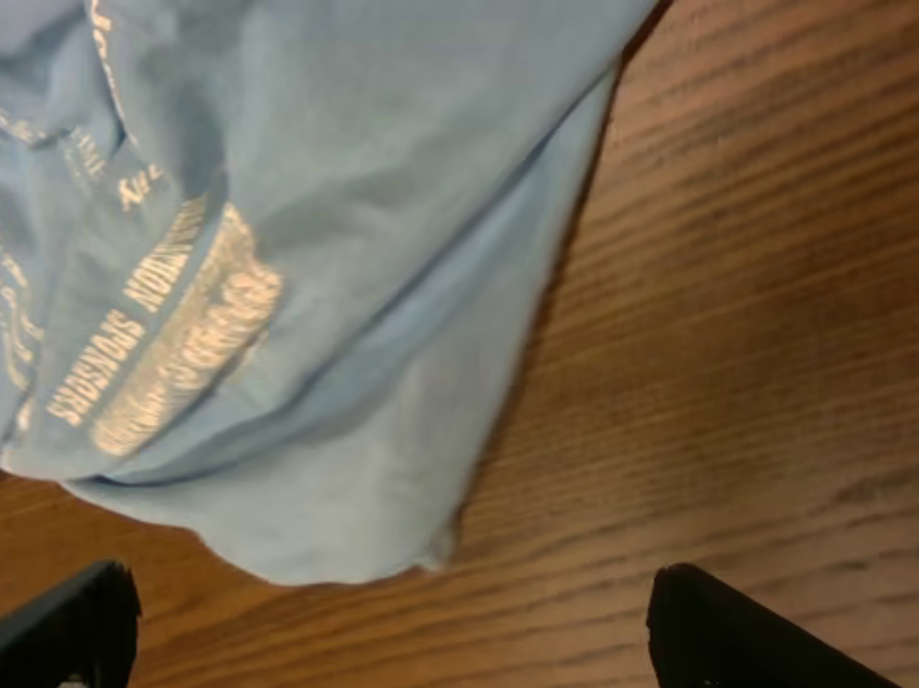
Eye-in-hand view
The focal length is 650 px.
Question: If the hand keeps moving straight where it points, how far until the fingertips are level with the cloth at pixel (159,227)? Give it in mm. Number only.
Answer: 134

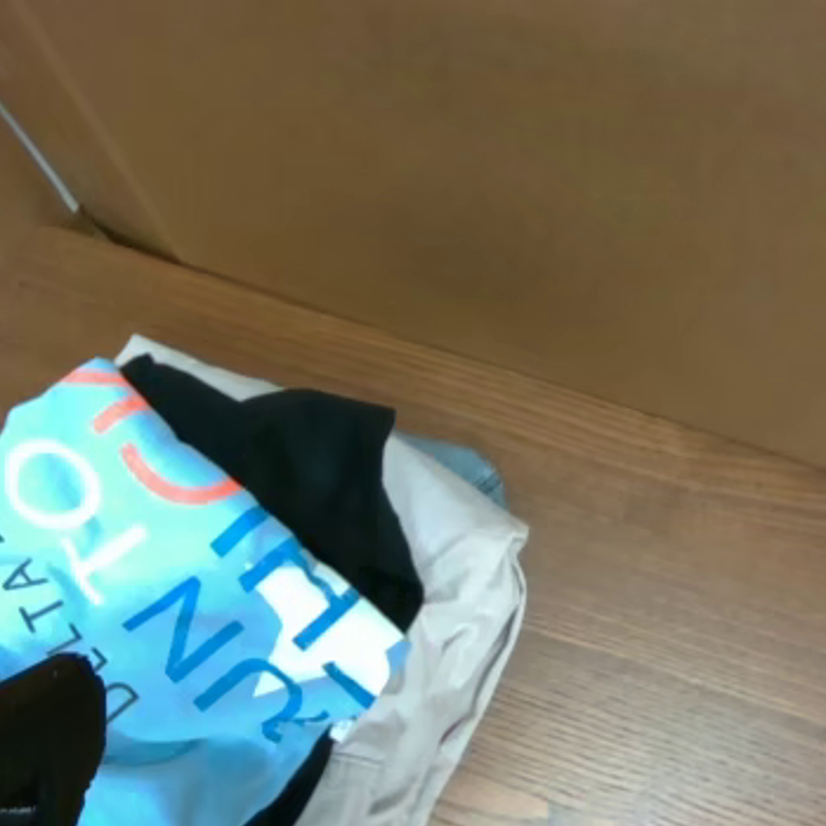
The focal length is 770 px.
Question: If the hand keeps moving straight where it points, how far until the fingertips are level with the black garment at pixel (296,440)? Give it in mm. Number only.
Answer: 277

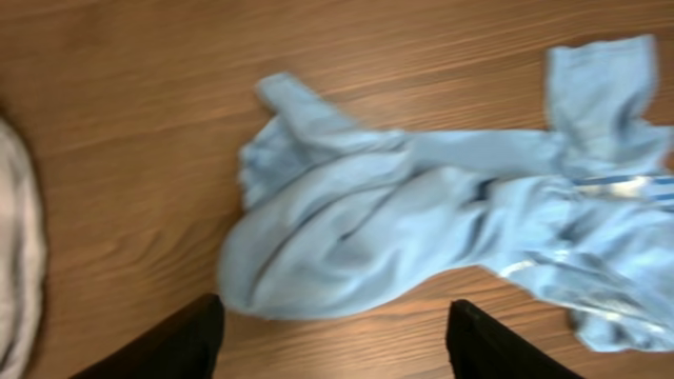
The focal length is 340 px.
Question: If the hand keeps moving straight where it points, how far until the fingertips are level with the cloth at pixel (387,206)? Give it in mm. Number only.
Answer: 199

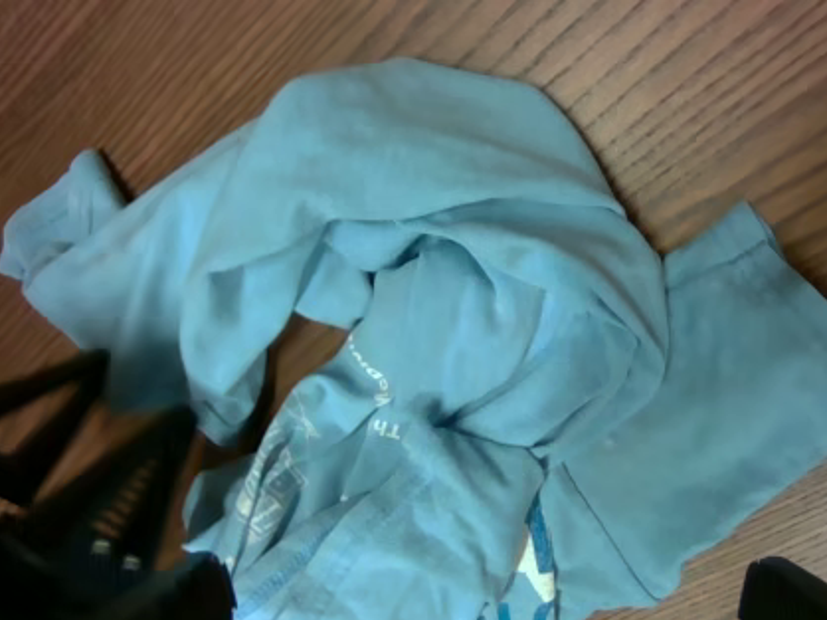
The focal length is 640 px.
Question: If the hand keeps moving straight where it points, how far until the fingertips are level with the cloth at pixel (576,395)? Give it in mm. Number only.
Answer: 140

